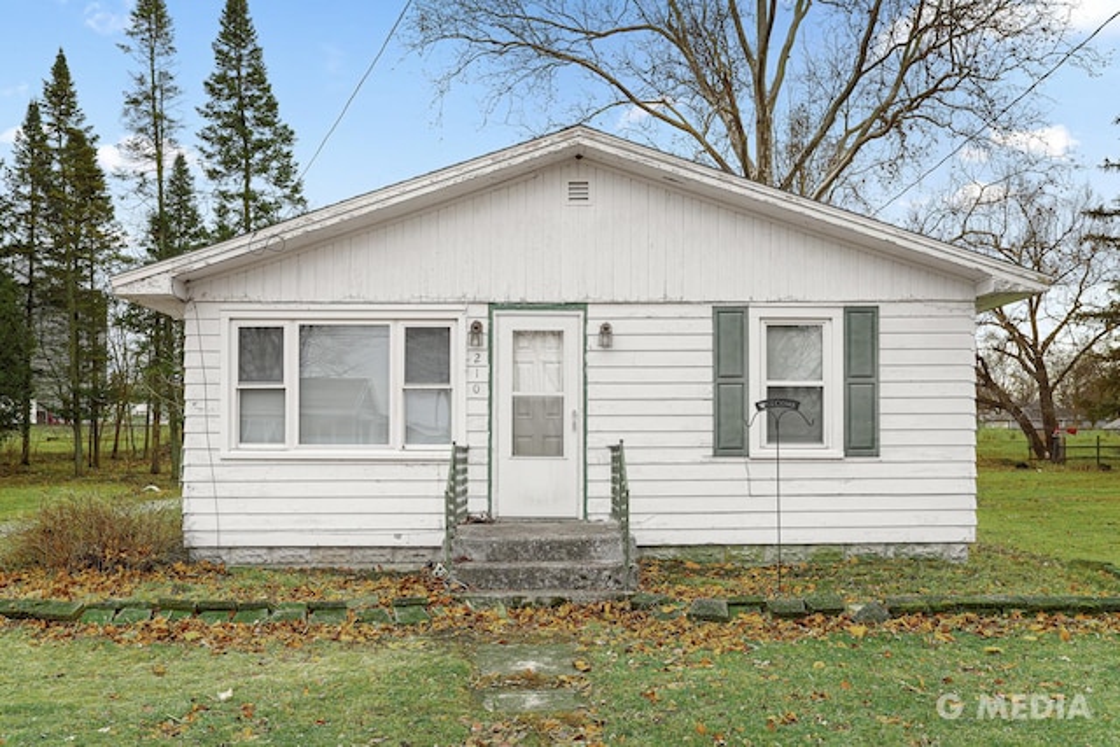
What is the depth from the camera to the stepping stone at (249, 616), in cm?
696.9
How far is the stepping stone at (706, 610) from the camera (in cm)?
689.1
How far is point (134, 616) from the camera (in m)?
6.87
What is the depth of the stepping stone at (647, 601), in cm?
729.7
